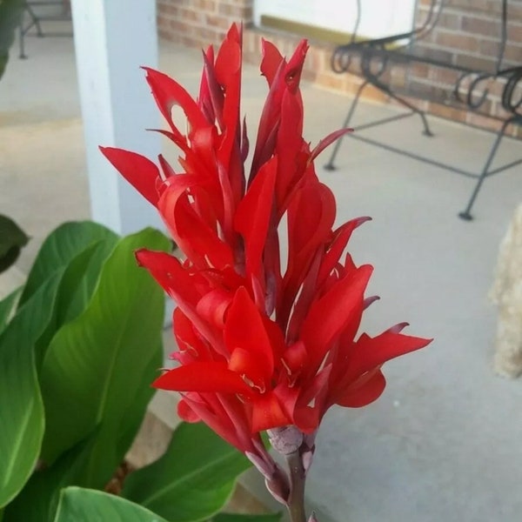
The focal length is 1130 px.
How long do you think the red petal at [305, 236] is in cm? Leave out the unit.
7.3
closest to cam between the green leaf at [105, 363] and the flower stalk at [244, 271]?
flower stalk
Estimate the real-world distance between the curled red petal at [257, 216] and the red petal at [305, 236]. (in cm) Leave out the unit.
3.9
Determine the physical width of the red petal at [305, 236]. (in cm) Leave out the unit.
2.1
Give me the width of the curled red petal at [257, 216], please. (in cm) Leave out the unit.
1.6
